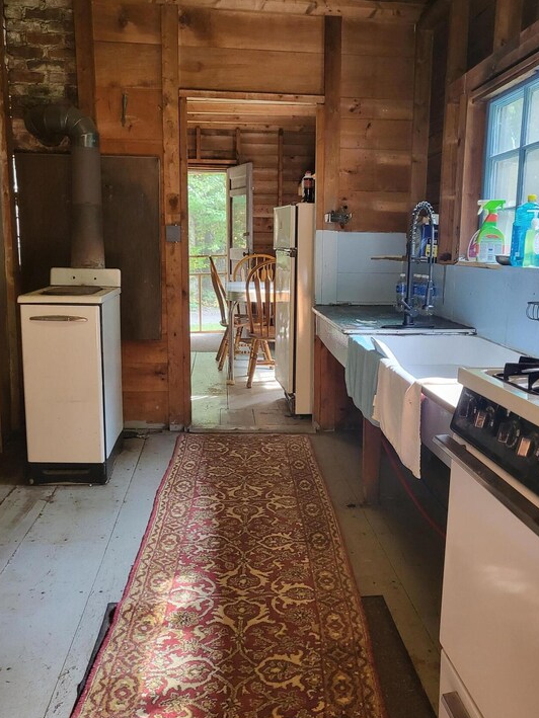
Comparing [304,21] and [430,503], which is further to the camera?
[304,21]

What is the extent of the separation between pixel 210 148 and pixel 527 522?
270 inches

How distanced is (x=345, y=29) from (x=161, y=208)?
1.51m

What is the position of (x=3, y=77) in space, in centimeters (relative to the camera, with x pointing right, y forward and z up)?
(-150, 333, 159)

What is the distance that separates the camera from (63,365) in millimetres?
2898

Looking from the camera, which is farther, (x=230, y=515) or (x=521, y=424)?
(x=230, y=515)

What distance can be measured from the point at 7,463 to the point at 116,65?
2328 millimetres

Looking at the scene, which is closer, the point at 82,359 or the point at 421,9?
the point at 82,359

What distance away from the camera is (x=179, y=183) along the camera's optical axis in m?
3.57

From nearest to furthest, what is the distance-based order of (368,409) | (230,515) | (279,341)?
(368,409)
(230,515)
(279,341)

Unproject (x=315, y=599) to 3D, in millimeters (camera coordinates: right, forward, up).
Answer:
(157, 2045, -817)

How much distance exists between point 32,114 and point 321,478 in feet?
8.13

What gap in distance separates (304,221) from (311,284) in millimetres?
396

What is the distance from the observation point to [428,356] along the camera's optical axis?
2.55m

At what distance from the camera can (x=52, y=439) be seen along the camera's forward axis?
9.72 feet

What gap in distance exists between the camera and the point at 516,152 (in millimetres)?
2582

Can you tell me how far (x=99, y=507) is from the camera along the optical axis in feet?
9.09

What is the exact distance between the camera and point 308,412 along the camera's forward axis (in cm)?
395

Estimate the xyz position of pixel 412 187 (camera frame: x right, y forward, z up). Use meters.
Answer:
(0.87, 3.63, 1.04)

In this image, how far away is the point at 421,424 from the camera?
178 cm

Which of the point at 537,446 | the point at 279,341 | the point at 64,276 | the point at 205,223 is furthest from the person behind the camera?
the point at 205,223

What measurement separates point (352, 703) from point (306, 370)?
8.05ft

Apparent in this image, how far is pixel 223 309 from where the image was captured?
561 centimetres
